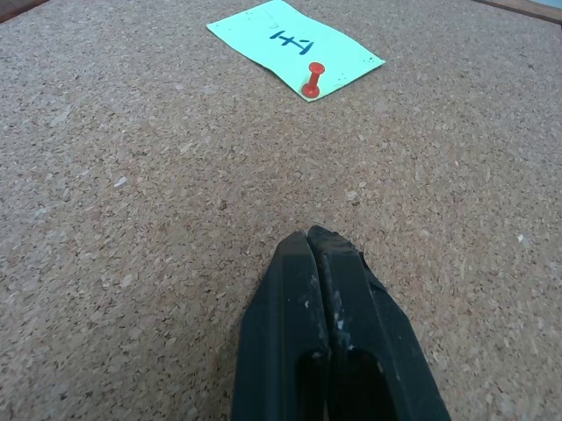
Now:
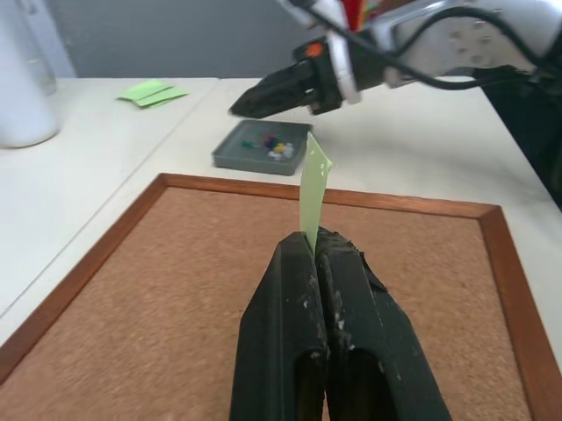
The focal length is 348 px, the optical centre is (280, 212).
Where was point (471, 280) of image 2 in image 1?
[539, 66]
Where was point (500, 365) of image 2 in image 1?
[553, 128]
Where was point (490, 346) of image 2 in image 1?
[546, 115]
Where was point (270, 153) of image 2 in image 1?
out of view
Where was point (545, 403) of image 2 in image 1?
out of view
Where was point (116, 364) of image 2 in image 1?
[126, 40]
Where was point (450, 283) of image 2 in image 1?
[515, 63]
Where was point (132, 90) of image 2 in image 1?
out of view
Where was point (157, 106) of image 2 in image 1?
out of view
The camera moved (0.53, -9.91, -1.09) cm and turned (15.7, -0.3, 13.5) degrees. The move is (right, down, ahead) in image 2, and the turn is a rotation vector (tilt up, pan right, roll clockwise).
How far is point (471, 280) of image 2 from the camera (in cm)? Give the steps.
Match in image 1: (539, 66)
Lens distortion: small
With the camera's turn undone = (539, 66) rotated by (-15.7, 0.3, -13.5) degrees = (491, 118)
Parallax in y = 118 − 280 = -162 px
Pixels from centre = 118 − 212 = -94 px
Depth = (focal length × move down − pixels from centre × move ahead) / parallax = (348 × (-9.91) − (-94) × (-1.09)) / (-162) = (-3448.68 − 102.46) / (-162) = -3551.14 / (-162) = 21.9 cm
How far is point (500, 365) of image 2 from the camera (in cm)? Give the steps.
Match in image 1: (553, 128)
Lens distortion: small
With the camera's turn undone = (553, 128) rotated by (-15.7, 0.3, -13.5) degrees = (527, 166)
Parallax in y = 166 − 365 = -199 px
Pixels from centre = 166 − 212 = -46 px
Depth = (focal length × move down − pixels from centre × move ahead) / parallax = (348 × (-9.91) − (-46) × (-1.09)) / (-199) = (-3448.68 − 50.14) / (-199) = -3498.82 / (-199) = 17.6 cm
